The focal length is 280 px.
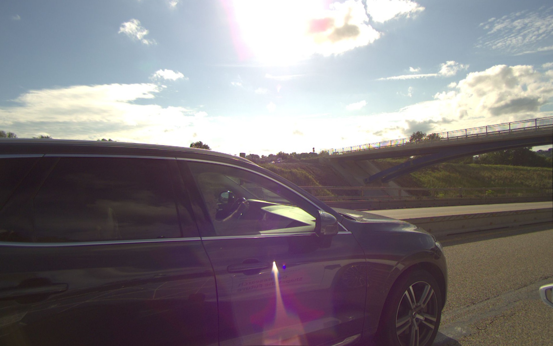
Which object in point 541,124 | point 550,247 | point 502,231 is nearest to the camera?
point 550,247

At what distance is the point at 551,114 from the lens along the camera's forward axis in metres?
30.8

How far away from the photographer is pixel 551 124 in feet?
108

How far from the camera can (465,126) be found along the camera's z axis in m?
38.3

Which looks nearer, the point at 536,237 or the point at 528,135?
the point at 536,237

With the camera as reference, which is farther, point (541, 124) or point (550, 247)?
point (541, 124)

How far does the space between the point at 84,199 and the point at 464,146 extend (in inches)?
1904

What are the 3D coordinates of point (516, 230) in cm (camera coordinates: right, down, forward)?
(673, 151, 801)

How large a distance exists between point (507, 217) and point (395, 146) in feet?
136

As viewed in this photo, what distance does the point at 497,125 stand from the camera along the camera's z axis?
35.1 meters

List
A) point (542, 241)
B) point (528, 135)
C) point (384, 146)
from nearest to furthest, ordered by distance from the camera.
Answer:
point (542, 241) < point (528, 135) < point (384, 146)

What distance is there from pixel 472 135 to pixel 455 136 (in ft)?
17.0

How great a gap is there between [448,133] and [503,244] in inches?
1562

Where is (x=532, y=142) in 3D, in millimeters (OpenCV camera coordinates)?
(34235, -4216, 38296)

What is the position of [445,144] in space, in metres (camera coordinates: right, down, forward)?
(25.48, -4.52, 43.26)

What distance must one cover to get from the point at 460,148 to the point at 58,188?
4895 centimetres

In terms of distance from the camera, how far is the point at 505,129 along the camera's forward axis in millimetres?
34466

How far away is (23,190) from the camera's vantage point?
1376 mm

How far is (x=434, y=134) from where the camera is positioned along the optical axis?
139 feet

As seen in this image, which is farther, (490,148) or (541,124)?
(490,148)

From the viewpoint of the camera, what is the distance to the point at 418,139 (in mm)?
47545

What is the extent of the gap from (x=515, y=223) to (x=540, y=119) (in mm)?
32049

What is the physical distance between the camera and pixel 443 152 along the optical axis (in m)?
43.8
